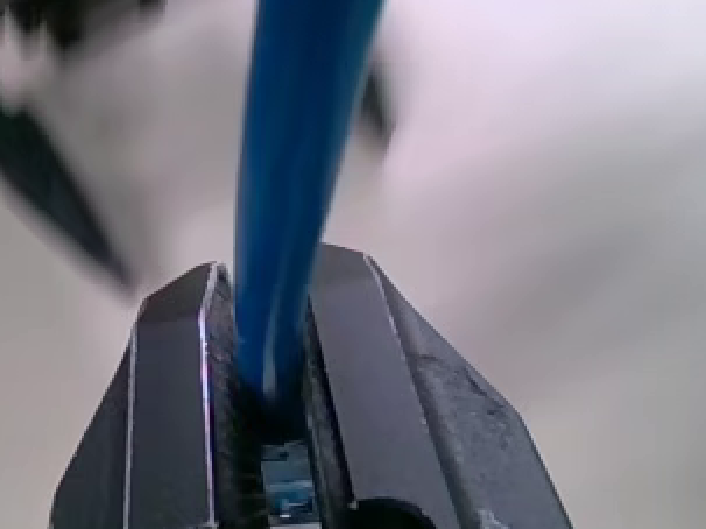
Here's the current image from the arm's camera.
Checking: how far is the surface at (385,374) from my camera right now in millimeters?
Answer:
about 73 mm
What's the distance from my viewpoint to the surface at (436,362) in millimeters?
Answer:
about 75 mm
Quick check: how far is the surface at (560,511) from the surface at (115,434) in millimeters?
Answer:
about 33 mm
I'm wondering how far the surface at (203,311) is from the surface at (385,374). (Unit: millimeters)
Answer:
about 19 mm
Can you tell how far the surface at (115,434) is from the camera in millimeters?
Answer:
about 71 mm
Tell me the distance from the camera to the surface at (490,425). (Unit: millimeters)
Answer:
about 71 mm
